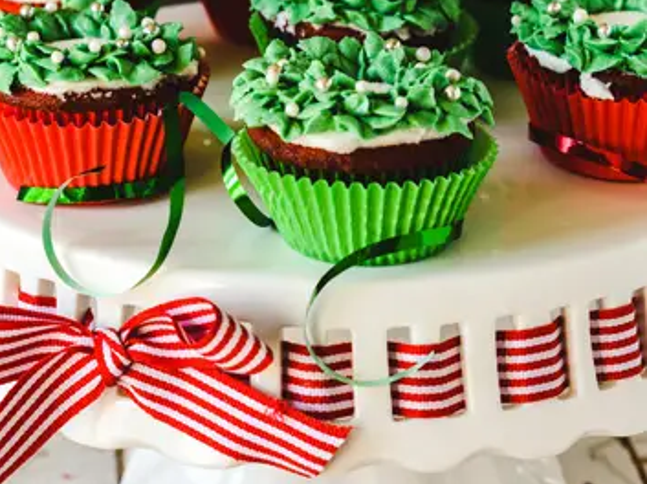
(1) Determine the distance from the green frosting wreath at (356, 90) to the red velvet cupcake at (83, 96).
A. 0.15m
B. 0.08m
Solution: B. 0.08m
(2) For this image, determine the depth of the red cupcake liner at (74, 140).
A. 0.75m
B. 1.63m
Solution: A. 0.75m
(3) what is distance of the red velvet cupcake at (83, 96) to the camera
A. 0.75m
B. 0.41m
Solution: A. 0.75m
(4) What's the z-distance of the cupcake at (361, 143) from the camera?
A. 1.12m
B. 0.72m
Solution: B. 0.72m
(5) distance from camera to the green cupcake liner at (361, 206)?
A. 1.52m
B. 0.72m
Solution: B. 0.72m
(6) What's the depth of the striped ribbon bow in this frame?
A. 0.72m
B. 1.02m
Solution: A. 0.72m
